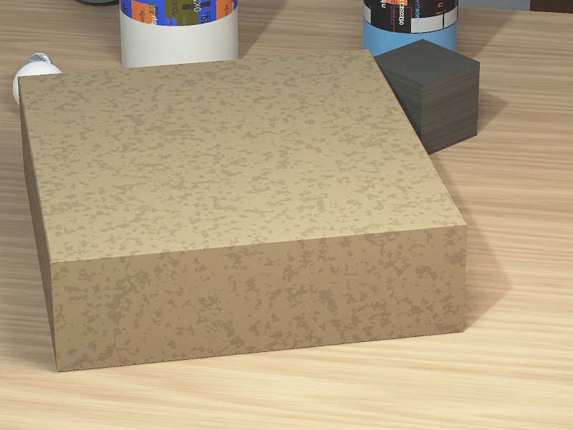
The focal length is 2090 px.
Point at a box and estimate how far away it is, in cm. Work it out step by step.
Pixel: (235, 211)
Edges: (33, 224), (444, 183)
Apparent size = √((444 - 33)² + (224 - 183)²) = 413 px
Physical size ≈ 22.0 cm
Depth = focal length × physical size / apparent size = 2090 × 22.0 / 413 = 111.3 cm
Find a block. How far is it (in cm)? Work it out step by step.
Pixel: (434, 92)
Edges: (416, 41), (470, 138)
Apparent size = √((470 - 416)² + (138 - 41)²) = 111 px
Physical size ≈ 6.7 cm
Depth = focal length × physical size / apparent size = 2090 × 6.7 / 111 = 126.2 cm
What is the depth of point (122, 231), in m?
1.02
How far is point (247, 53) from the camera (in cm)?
137.6
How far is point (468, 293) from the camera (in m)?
1.09
